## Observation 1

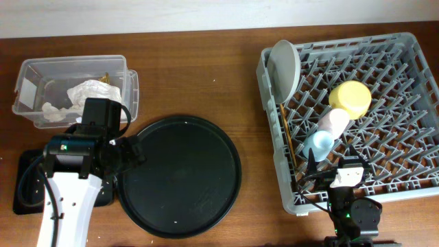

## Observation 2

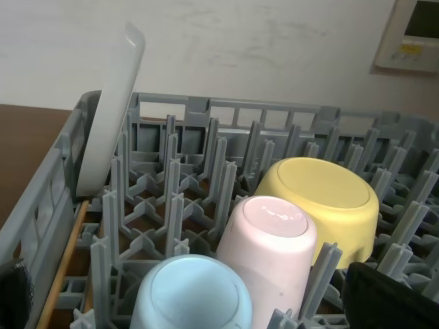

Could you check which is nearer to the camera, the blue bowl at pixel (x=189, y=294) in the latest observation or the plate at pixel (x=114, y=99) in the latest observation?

blue bowl

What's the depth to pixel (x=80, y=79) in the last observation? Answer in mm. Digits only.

571

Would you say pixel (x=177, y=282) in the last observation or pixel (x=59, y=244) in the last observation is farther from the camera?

pixel (x=59, y=244) in the last observation

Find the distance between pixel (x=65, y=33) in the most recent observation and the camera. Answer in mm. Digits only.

530

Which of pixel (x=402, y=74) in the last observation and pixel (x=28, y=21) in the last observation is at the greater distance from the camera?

pixel (x=402, y=74) in the last observation

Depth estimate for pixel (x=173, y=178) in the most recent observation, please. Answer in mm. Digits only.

346

